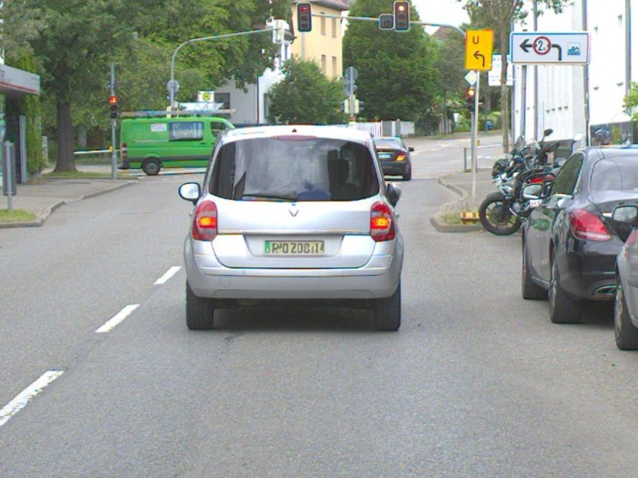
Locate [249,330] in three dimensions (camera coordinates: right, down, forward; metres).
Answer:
(-0.54, 0.71, 19.36)

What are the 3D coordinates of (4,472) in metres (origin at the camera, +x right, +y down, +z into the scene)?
(-1.41, 1.04, 11.26)

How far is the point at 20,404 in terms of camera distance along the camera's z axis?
14374 millimetres

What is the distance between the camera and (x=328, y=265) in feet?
59.6

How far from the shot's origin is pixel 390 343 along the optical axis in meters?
18.2

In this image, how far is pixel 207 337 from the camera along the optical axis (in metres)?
18.8

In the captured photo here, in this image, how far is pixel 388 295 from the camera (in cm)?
1827

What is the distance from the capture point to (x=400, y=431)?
12.9 m

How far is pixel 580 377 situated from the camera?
15.7 meters

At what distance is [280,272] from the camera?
18177mm

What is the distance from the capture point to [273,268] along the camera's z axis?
716 inches

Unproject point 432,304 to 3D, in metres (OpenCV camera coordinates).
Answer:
(1.02, 0.58, 22.38)
